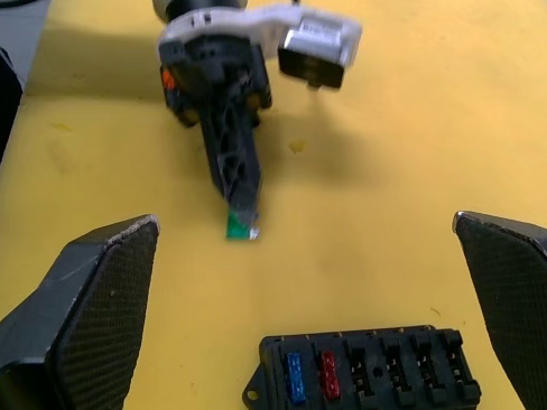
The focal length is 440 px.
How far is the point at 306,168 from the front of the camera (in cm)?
29.8

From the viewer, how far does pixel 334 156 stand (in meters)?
0.308

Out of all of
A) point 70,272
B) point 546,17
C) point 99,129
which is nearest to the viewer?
point 70,272

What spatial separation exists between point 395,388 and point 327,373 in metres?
0.032

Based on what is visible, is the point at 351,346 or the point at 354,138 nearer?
the point at 351,346

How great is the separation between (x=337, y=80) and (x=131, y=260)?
0.688 feet

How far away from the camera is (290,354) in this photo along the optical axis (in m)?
0.199

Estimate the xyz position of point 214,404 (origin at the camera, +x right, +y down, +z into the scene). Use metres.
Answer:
(-0.027, 0.093, 0.205)

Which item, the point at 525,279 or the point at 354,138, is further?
the point at 354,138

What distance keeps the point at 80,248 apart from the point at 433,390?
0.181 m

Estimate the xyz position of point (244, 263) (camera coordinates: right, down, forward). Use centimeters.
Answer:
(-1.6, 3.3, 24.8)

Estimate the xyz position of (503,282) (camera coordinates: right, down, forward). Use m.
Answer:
(0.044, 0.015, 0.085)

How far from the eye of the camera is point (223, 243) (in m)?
0.252

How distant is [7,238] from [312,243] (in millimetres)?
171

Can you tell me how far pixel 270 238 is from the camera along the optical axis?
261mm

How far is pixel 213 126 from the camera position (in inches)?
9.74

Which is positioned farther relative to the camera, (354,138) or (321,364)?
(354,138)

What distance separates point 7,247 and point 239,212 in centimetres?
12.6

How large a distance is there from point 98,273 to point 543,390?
0.249 ft

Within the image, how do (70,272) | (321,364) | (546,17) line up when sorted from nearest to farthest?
(70,272), (321,364), (546,17)

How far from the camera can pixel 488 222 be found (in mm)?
91

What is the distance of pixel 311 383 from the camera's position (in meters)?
0.197

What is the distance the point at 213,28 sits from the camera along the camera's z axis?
241 mm
